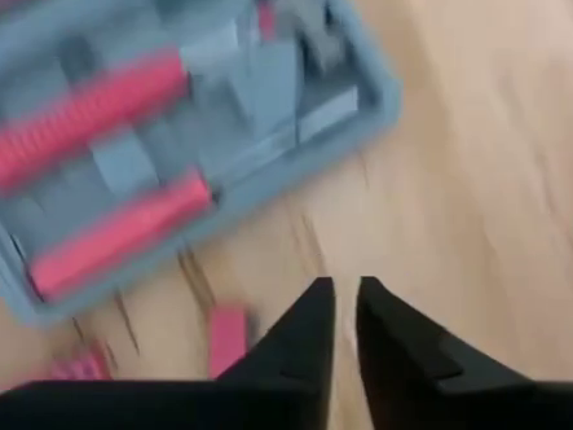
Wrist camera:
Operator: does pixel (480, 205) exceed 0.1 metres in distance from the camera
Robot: Yes
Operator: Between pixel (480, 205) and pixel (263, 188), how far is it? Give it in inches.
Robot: roughly 4.6 inches
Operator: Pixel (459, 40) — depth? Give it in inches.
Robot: Estimated at 9.0 inches.
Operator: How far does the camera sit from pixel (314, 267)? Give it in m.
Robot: It's roughly 0.215 metres from the lens.
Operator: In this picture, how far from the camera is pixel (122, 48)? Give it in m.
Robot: Around 0.209 metres.
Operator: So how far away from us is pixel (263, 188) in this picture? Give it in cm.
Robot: About 20.4 centimetres from the camera.
